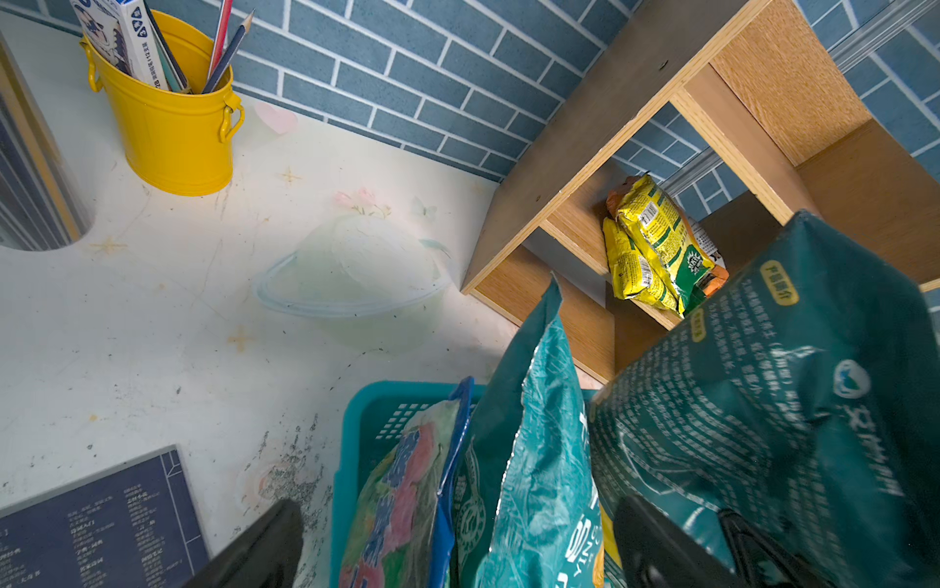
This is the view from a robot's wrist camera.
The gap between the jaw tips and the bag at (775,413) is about 17.7cm.
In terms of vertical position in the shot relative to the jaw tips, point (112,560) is further down.
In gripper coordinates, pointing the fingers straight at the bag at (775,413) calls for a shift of 16.1cm to the right and 3.0cm down.
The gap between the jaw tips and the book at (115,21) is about 35.7cm.
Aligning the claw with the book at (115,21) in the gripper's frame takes 23.3cm to the left and 15.3cm up.
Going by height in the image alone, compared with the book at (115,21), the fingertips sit lower.
